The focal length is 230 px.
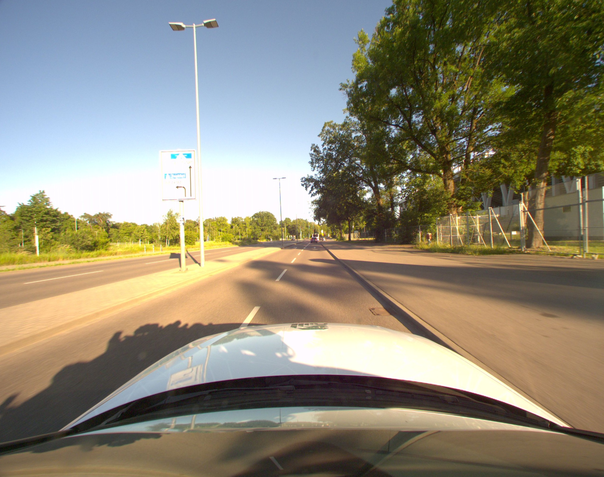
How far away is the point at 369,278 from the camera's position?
764cm

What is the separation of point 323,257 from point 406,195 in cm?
2929

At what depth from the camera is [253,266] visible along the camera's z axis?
1225cm

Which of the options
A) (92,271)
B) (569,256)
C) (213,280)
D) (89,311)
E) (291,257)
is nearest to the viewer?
(89,311)

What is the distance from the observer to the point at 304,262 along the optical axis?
46.4ft

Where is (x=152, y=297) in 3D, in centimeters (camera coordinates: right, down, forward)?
(-404, 157, 593)

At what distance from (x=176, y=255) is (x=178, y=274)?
15.4 m

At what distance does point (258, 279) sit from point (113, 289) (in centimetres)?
419

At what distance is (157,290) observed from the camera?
6327 mm

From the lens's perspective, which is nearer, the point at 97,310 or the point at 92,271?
the point at 97,310

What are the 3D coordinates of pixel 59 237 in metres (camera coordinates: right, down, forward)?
(-25.31, 0.06, 23.19)

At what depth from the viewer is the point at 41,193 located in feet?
66.8

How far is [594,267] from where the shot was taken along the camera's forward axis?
6791 mm

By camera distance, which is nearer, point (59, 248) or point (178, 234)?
point (59, 248)

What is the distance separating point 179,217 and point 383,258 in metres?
32.9

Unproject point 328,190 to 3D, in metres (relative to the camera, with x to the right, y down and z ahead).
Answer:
(3.99, -8.14, 40.25)

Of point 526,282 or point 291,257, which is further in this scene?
point 291,257

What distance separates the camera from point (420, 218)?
27.2 m

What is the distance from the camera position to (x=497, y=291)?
17.0 feet

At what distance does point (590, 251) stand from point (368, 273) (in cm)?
1090

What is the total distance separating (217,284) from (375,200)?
111 ft

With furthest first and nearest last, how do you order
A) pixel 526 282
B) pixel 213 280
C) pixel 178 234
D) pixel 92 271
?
pixel 178 234 > pixel 92 271 > pixel 213 280 > pixel 526 282

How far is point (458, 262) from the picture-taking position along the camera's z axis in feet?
31.6
